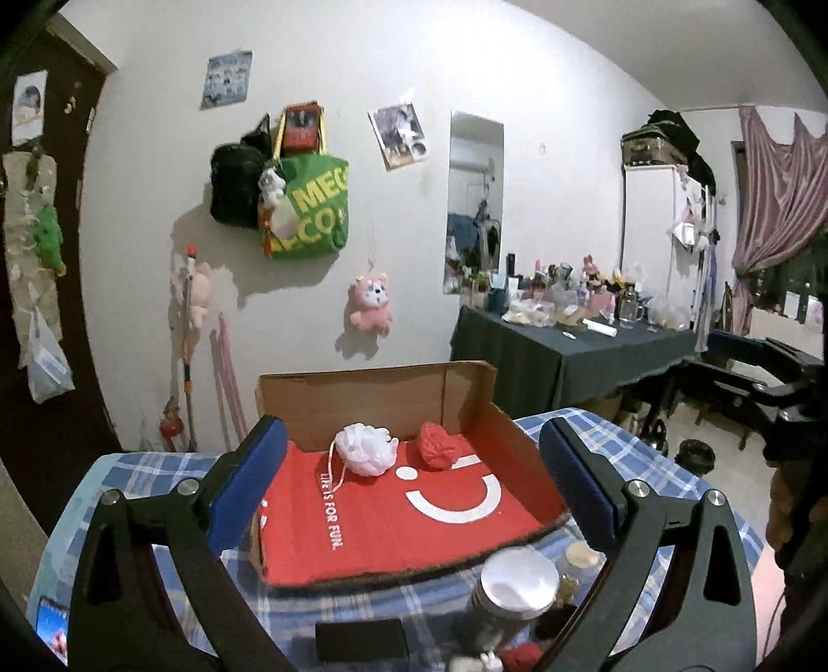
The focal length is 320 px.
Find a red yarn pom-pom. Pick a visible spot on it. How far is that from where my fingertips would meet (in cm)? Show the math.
Where the fingertips would meet: at (410, 413), depth: about 13.1 cm
Red yarn pom-pom: at (439, 445), depth: about 44.4 cm
Ahead = object depth - fingertip depth = 44.4 - 13.1 = 31.3 cm
Right of the fingertips: about 4.1 cm
Down from the fingertips: about 13.4 cm
Distance = sqrt(ahead^2 + right^2 + down^2) = sqrt(31.3^2 + 4.1^2 + 13.4^2) = 34.3 cm
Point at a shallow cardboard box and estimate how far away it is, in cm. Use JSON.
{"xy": [468, 385], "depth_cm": 51.7}
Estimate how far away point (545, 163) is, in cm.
143.6
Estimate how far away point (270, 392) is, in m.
0.421
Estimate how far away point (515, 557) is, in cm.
17.7
